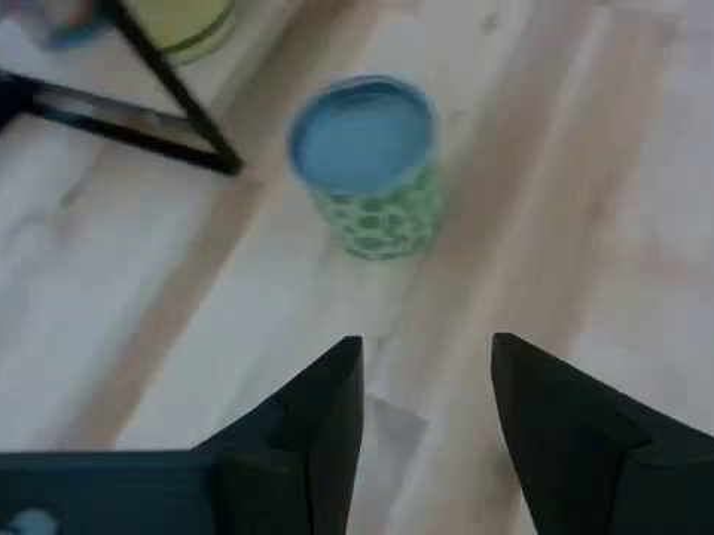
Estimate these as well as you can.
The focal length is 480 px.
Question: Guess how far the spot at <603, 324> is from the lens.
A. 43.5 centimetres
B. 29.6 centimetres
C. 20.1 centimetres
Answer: C.

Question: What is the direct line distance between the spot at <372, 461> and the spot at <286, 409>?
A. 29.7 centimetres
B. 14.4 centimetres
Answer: B.

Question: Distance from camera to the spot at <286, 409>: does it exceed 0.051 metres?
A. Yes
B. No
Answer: A.

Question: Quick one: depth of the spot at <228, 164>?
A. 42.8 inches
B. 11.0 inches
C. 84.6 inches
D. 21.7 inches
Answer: B.

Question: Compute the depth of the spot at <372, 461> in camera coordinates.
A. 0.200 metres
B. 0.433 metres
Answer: A.

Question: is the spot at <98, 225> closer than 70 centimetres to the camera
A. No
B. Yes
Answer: B.

